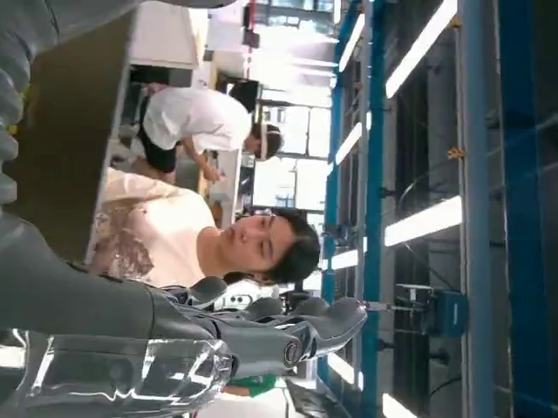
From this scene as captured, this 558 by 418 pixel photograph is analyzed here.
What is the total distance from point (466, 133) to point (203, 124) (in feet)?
5.595

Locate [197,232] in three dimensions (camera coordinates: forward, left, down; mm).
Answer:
(972, 211, 62)

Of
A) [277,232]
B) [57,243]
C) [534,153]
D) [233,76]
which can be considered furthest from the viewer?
[233,76]

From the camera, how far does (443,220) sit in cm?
272.3

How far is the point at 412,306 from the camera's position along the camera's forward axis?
2.212 meters

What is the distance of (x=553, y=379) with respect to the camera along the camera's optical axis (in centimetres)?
198.2

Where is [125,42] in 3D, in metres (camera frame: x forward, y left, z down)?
(0.393, 0.161, -0.176)

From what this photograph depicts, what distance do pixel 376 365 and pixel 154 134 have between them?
3.150 meters

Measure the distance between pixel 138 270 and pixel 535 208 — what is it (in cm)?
219.8

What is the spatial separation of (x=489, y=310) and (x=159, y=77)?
254.1cm

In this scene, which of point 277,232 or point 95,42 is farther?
point 277,232

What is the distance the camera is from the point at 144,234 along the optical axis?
896mm

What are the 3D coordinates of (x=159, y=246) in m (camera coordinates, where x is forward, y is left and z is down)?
(0.906, 0.288, 0.090)

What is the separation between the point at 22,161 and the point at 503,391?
2663mm

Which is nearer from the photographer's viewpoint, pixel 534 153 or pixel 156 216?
pixel 156 216

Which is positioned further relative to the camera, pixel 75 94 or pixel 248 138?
pixel 248 138

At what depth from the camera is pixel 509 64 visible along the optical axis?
2.311m

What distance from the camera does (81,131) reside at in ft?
1.270

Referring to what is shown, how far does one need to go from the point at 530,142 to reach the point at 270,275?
207.4 centimetres

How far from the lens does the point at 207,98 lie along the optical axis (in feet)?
7.303

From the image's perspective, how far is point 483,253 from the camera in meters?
2.349

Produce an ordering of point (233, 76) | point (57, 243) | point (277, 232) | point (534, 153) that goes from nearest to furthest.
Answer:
point (57, 243)
point (277, 232)
point (534, 153)
point (233, 76)

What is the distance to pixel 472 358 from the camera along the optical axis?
2.214 metres
